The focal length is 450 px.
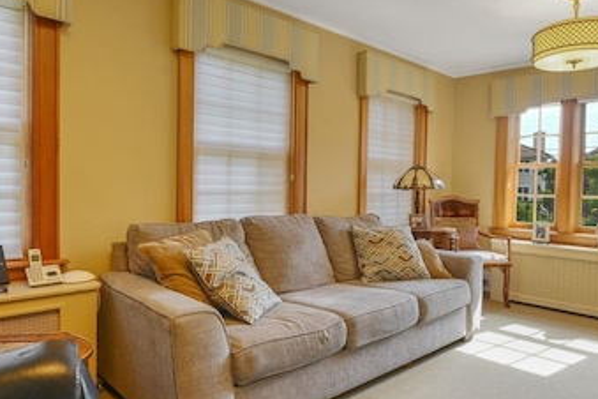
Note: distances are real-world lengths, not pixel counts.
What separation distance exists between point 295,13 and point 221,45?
789 millimetres

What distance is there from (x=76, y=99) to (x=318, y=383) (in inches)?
77.6

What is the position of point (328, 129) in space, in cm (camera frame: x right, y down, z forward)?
(26, -59, 384)

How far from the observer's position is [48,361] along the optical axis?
1333 millimetres

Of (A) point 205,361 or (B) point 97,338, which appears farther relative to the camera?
(B) point 97,338

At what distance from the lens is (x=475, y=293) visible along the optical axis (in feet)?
11.1

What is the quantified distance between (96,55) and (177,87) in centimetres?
50

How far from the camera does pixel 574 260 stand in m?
4.10

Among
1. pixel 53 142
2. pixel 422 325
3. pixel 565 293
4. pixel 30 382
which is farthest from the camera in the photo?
pixel 565 293

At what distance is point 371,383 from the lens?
104 inches

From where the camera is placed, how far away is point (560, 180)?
4.42 metres

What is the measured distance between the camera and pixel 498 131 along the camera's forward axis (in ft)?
15.9

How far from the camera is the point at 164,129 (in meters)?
2.85

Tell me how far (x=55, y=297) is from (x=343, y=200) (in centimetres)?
243

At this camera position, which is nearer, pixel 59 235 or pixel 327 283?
pixel 59 235

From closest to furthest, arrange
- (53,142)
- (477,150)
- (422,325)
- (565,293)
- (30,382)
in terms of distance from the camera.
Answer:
(30,382) < (53,142) < (422,325) < (565,293) < (477,150)

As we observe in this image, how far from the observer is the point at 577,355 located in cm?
309

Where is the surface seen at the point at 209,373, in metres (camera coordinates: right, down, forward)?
(-0.36, 0.70, 1.83)

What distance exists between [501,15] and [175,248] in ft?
9.61

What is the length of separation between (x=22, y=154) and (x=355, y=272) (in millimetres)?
2207

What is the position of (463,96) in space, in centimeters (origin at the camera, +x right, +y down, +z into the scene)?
(189, -118, 517)

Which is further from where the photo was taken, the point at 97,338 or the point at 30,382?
the point at 97,338

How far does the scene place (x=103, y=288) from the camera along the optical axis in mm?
2418
